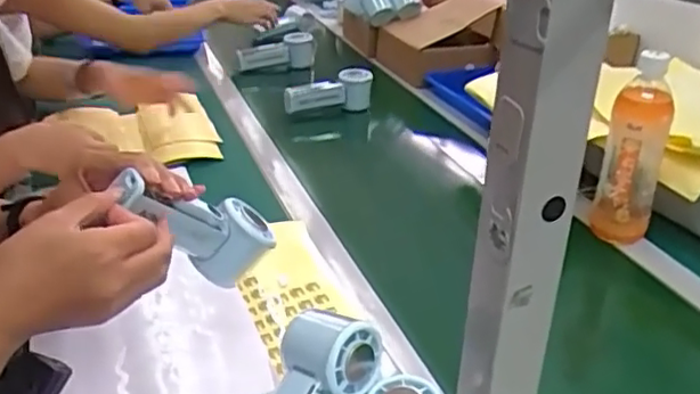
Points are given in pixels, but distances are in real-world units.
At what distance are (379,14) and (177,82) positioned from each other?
22.32 inches

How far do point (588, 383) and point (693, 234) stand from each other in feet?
1.104

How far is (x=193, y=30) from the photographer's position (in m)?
1.555

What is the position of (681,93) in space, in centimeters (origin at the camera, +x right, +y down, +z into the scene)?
(53.5, -16.7, 112.8)

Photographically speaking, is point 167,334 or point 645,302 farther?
point 645,302

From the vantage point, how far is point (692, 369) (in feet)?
3.078

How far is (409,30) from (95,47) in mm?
683

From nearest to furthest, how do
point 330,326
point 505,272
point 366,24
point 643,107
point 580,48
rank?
point 580,48, point 505,272, point 330,326, point 643,107, point 366,24

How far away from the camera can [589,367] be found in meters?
1.030

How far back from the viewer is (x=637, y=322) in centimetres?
93.5

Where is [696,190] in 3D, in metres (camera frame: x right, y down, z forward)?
(0.392, -0.007, 0.791)

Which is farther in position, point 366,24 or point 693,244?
point 366,24

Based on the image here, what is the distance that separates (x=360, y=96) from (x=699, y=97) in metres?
0.557

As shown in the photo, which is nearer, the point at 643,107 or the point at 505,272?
the point at 505,272

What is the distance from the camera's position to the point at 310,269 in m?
0.769

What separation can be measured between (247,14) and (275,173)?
597 mm

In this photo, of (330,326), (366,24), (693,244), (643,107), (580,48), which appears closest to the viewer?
(580,48)

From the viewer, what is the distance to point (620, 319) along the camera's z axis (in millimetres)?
945

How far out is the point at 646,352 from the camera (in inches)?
38.33

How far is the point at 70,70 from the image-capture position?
1127 millimetres

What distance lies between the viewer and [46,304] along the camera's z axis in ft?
1.423

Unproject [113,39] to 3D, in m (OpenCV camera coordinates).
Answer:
(-0.488, -0.326, 1.440)

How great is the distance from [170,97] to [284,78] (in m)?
0.423
